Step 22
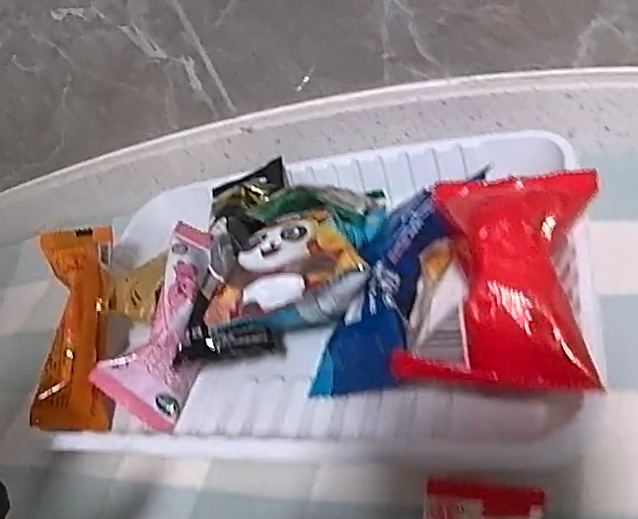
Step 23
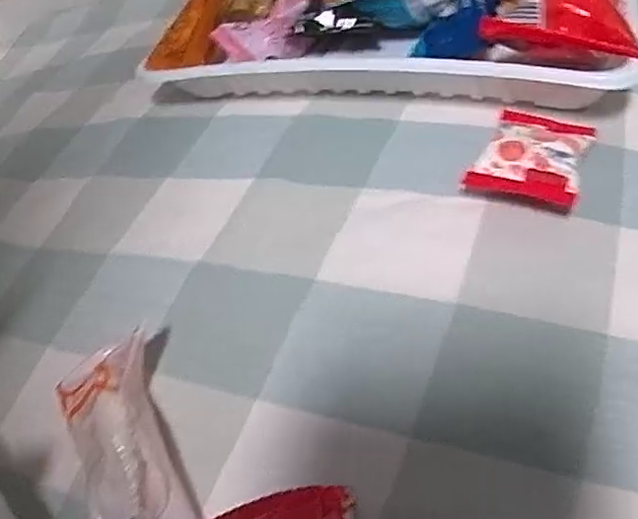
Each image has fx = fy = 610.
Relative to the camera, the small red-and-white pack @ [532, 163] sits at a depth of 22.2 cm.
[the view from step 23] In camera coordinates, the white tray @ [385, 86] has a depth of 29.3 cm.
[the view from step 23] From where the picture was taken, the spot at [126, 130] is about 34.9 cm away.
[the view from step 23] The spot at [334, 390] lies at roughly 18.9 cm from the camera.
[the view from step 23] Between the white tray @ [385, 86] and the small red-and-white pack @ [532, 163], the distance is 9.9 cm.
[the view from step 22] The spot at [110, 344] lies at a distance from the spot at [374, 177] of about 17.0 cm.
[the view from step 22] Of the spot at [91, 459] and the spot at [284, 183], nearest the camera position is the spot at [91, 459].
